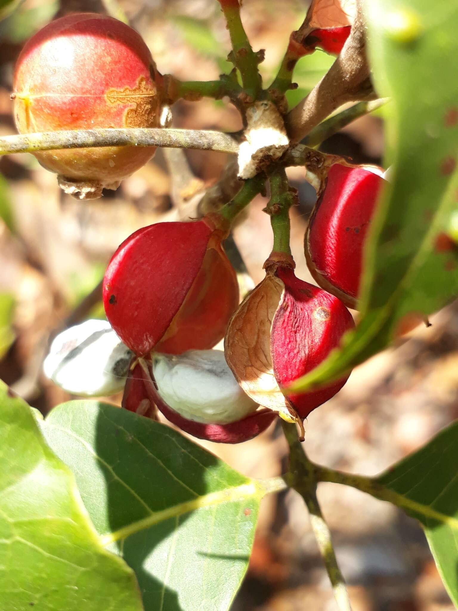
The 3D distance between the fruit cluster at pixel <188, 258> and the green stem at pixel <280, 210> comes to 1.3 centimetres.
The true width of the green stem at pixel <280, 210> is 0.3 centimetres.
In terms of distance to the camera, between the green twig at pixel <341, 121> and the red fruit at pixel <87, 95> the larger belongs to the green twig.
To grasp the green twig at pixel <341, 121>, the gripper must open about 0.2 centimetres.
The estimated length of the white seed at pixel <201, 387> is 1.5 centimetres.
